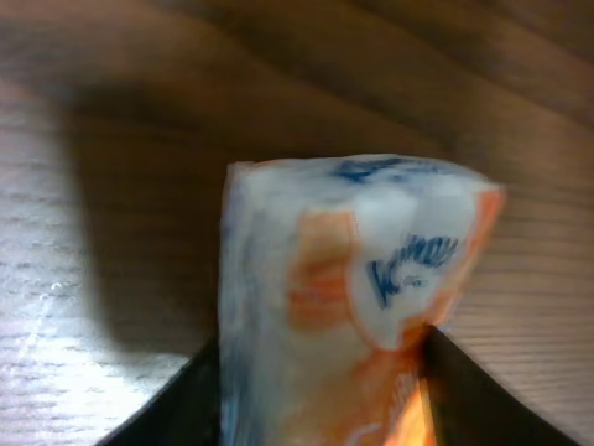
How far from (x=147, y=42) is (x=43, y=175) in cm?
3.1

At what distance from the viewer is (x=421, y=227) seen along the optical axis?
8.5 cm

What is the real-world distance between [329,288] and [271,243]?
0.047 feet

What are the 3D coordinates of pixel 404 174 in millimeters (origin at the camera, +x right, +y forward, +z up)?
(23, 87, 11)

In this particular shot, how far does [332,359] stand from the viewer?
83 millimetres

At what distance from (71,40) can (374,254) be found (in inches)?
2.64

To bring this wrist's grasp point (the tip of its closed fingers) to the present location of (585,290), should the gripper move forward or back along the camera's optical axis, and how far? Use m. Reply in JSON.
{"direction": "forward", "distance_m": 0.031}

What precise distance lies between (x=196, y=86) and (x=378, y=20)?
4.0 centimetres

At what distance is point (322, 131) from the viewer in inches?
3.42

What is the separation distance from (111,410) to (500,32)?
12.7cm

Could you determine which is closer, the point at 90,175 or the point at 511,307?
the point at 90,175

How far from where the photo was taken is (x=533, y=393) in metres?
0.137

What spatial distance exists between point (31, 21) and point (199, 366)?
0.067 meters

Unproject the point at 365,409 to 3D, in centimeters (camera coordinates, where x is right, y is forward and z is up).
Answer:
(1.5, 8.8, -4.1)

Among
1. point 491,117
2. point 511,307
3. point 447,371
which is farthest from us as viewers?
point 511,307

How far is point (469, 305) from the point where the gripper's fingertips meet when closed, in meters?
0.051

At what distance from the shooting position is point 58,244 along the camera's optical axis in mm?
81

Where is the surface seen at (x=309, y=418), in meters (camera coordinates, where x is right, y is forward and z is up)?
(0.003, 0.085, -0.041)

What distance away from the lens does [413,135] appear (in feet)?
0.304

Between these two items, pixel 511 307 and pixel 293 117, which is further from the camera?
pixel 511 307

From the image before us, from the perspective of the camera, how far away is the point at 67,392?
92mm

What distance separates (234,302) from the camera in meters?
0.087

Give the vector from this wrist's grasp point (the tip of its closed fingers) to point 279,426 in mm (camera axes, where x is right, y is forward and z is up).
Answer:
(-8, -10, -9)

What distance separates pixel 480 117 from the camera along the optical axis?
0.313 feet

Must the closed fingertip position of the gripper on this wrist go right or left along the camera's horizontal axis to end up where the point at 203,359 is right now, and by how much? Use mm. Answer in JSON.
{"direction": "left", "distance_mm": 23}

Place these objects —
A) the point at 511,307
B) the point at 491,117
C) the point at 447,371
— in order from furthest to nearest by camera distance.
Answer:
the point at 511,307 > the point at 491,117 > the point at 447,371
